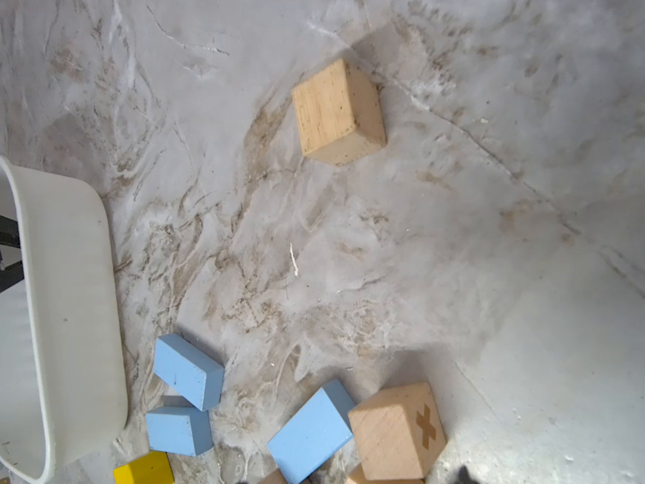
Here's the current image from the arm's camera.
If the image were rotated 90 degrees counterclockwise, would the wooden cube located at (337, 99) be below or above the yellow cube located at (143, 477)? above
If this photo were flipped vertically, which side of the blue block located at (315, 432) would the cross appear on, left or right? right
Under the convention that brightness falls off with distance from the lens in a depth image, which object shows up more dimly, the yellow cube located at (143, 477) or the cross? the yellow cube
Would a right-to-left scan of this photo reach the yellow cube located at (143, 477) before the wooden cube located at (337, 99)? no
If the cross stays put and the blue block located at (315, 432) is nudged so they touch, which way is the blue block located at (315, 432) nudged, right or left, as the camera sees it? right
